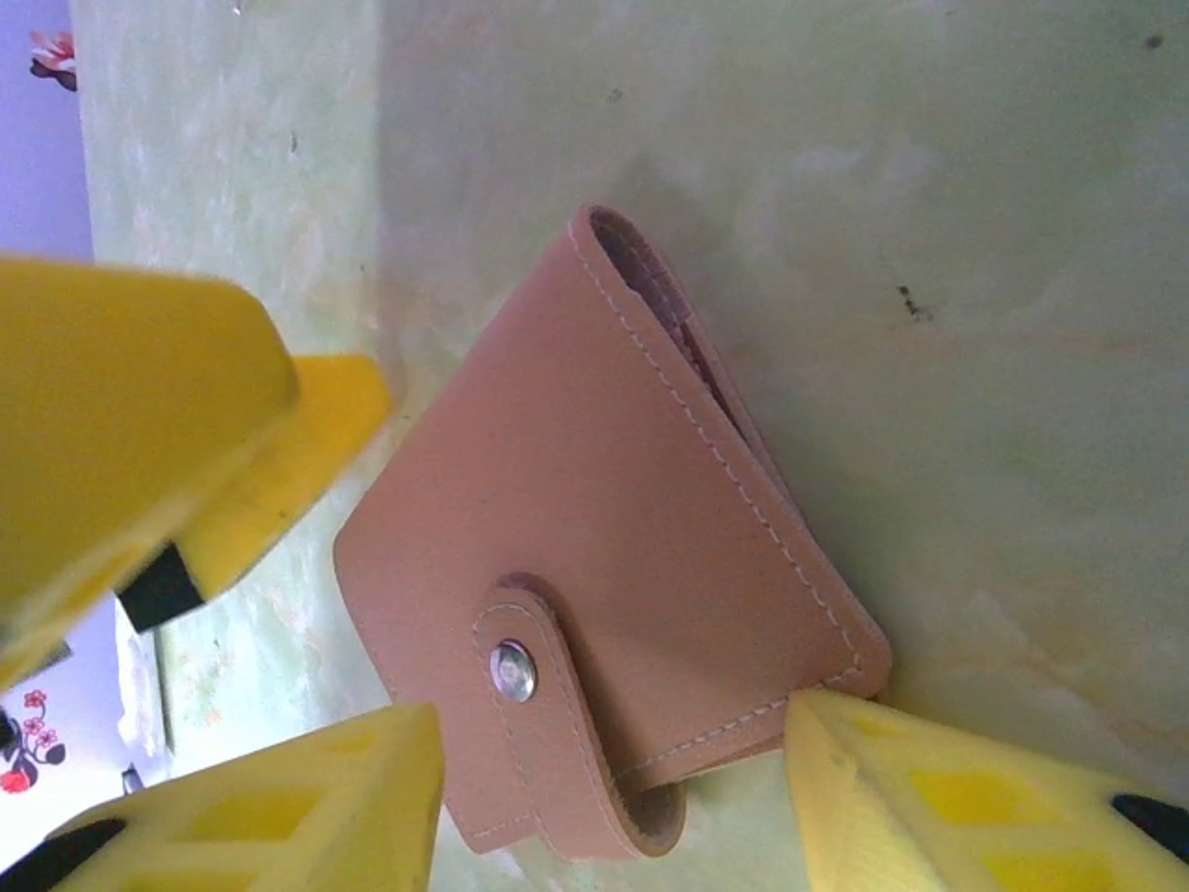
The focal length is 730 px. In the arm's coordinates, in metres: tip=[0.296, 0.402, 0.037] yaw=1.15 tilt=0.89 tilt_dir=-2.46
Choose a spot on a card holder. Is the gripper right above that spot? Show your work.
Card holder: pixel (595, 577)
Going straight down, the gripper lands at: (668, 706)
Gap right in the image ≈ -0.010 m
Gap up in the image ≈ 0.016 m
Image right, in the arm's axes = (cos(yaw), sin(yaw)) = (cos(1.15), sin(1.15)) = (0.408, 0.913)
Image up, in the arm's axes = (-sin(yaw), cos(yaw)) = (-0.913, 0.408)
Move = gap right × image right + gap up × image up = -0.010 × (0.408, 0.913) + 0.016 × (-0.913, 0.408) = (-0.019, -0.003) m
Target = tip + move = (0.296, 0.402) + (-0.019, -0.003) = (0.277, 0.399) m
Length of the move = √((-0.019)² + (-0.003)²) = 0.019 m
Lined up (within 0.02 m)? 0.019 < 0.02, so yes
